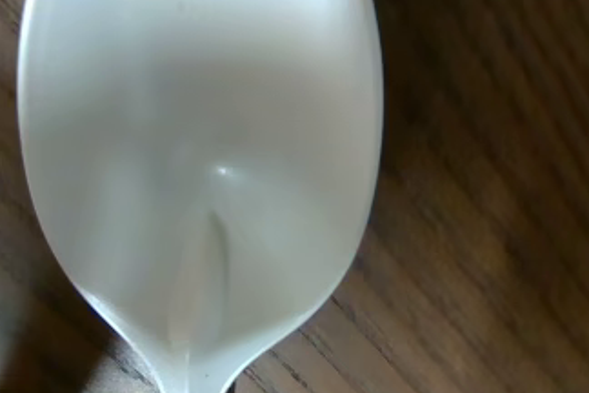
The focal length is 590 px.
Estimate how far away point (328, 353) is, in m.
0.09
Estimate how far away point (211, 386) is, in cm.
8.4
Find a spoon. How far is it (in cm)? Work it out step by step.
Position in the image: (200, 95)
Endpoints: (44, 231), (362, 231)
Apparent span = 362 - 44 = 318 px
Physical span ≈ 3.8 cm
Distance from the camera = focal length · physical span / apparent span = 590 · 3.8 / 318 = 7.1 cm
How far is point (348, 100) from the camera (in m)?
0.06
